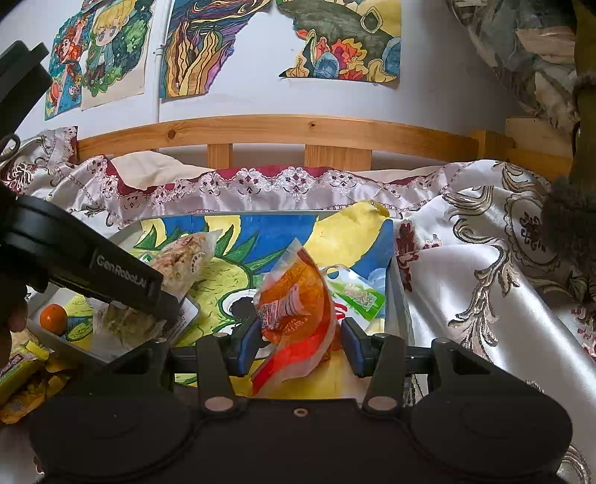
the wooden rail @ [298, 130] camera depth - 17.6 inches
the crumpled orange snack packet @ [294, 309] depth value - 5.2 inches
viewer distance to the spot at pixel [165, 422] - 1.8 inches
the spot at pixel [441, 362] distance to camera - 2.8 inches
